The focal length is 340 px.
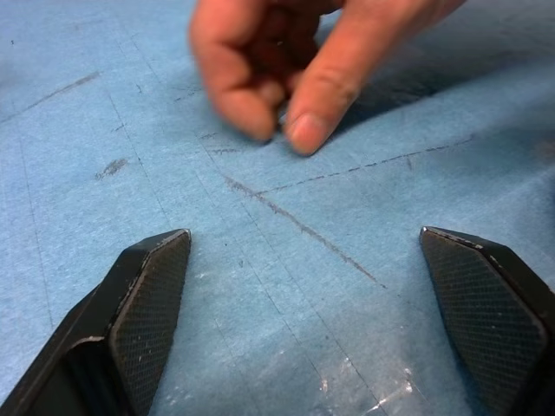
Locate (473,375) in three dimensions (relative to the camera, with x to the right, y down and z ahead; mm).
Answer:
(45, 38, 76)

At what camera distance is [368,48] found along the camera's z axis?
104mm

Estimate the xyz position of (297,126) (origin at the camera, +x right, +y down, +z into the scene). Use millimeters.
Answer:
(8, -30, 122)

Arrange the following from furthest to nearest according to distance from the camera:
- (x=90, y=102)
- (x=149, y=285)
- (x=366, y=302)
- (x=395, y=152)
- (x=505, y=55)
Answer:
1. (x=505, y=55)
2. (x=90, y=102)
3. (x=395, y=152)
4. (x=366, y=302)
5. (x=149, y=285)

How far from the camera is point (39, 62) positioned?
0.179m

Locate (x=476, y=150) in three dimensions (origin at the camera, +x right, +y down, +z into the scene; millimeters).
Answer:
(80, -24, 134)

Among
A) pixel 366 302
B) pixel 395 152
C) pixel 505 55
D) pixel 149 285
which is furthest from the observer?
pixel 505 55

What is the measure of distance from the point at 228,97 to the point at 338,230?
6.2cm

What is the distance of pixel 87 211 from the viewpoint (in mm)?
117

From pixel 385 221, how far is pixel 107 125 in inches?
4.78

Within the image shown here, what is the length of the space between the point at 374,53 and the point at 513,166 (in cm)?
7.2

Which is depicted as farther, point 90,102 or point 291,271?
point 90,102

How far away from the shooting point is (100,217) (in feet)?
0.378

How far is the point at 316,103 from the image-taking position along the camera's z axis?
0.116 m

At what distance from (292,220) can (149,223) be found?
4.8cm

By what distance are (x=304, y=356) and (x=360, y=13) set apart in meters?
0.099

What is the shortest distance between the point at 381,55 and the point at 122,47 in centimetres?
15.0

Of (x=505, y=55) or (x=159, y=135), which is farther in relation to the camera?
(x=505, y=55)

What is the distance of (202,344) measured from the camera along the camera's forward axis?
89mm

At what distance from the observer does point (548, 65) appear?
6.76 inches

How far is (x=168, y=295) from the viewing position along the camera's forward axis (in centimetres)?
8.6

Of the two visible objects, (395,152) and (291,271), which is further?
(395,152)

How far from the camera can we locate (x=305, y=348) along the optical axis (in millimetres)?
88
